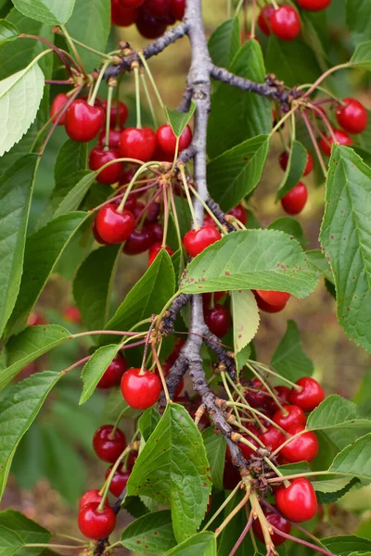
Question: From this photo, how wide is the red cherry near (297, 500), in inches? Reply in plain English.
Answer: Measured across, the red cherry near (297, 500) comes to 0.8 in.

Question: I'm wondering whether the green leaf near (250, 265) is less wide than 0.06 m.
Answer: yes

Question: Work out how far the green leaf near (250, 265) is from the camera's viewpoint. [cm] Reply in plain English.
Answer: The distance from the camera to the green leaf near (250, 265) is 48.6 cm.

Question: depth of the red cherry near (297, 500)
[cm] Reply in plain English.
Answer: Measured from the camera, the red cherry near (297, 500) is 46.1 cm away.

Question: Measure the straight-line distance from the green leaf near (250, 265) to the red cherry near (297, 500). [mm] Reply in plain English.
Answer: The Euclidean distance from the green leaf near (250, 265) to the red cherry near (297, 500) measures 115 mm.

